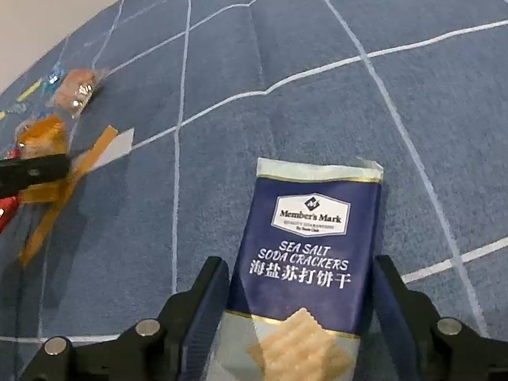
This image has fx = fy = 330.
Input: How long is the white label at (x=303, y=215) at its longest point?
a) 2.7 cm
b) 5.7 cm
Output: a) 2.7 cm
Input: How far are the navy soda cracker pack at (x=280, y=372) and the orange tape strip at (x=35, y=241) from each other?
a) 22.5 cm
b) 12.3 cm
Output: a) 22.5 cm
Input: I'd like the distance from the camera to the navy soda cracker pack.
a) 6.3 cm
b) 9.4 cm
Output: b) 9.4 cm
Input: farther from camera: the white label at (x=303, y=215) or the orange tape strip?
a) the orange tape strip
b) the white label
Output: a) the orange tape strip
